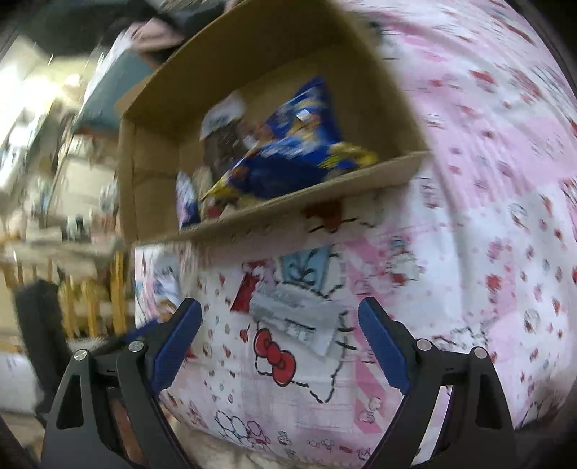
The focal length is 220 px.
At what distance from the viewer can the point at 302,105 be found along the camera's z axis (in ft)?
0.520

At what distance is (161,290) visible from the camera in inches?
11.66

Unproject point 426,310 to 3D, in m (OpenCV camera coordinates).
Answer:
(0.106, 0.050, 0.130)

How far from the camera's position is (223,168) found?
222mm

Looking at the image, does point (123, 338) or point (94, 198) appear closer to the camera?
point (123, 338)

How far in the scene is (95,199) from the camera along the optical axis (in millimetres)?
1809

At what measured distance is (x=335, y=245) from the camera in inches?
7.18

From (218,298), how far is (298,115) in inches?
8.00

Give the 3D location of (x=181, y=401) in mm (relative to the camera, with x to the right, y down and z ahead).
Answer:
(-146, 240, 242)

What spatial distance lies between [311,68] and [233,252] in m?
0.221

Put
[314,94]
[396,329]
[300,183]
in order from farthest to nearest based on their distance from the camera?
[314,94] → [300,183] → [396,329]

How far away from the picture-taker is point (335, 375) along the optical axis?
0.155m

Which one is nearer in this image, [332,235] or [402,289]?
[402,289]

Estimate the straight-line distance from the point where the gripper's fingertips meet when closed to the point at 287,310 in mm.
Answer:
53

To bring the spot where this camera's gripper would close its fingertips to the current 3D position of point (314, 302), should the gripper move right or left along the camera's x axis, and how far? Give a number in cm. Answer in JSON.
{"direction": "right", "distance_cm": 2.7}

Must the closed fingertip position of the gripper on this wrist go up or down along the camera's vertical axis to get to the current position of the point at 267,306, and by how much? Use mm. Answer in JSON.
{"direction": "down", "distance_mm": 21}

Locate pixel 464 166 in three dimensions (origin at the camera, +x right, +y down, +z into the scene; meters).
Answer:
(0.147, -0.059, 0.124)

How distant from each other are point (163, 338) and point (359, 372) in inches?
5.74

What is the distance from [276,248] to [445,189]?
0.160m

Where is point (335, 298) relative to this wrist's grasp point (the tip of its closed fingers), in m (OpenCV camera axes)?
(0.045, 0.011, 0.043)

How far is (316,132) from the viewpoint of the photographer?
0.152 metres

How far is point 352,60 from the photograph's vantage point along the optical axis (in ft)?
0.519

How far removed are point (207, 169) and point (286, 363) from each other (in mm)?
230

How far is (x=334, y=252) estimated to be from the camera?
18.2 cm

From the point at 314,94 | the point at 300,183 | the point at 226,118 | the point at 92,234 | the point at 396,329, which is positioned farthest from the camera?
the point at 92,234

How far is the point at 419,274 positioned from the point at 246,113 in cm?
23.9
